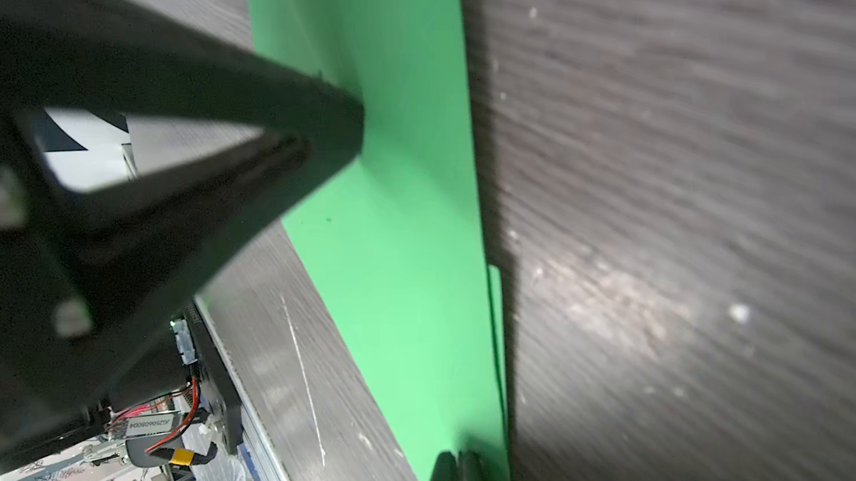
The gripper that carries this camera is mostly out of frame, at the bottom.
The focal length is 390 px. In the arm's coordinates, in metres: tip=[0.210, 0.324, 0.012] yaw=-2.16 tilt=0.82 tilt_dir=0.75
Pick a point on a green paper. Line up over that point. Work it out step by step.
Green paper: at (384, 240)
Where the gripper would land: (469, 465)
Error right in the image: about -0.029 m
Error up in the image: about 0.049 m
Image right, in the arm's axes = (cos(yaw), sin(yaw)) = (cos(-2.16), sin(-2.16)) = (-0.556, -0.831)
Image up, in the arm's axes = (-sin(yaw), cos(yaw)) = (0.831, -0.556)
Move = error right * image right + error up * image up = -0.029 * (-0.556, -0.831) + 0.049 * (0.831, -0.556) = (0.057, -0.003) m
Goal = tip + move = (0.210, 0.324) + (0.057, -0.003) = (0.267, 0.321) m
Distance to move = sqrt(0.057^2 + (-0.003)^2) = 0.057 m
Lined up before the move (within 0.02 m)? 0.057 >= 0.02, so no
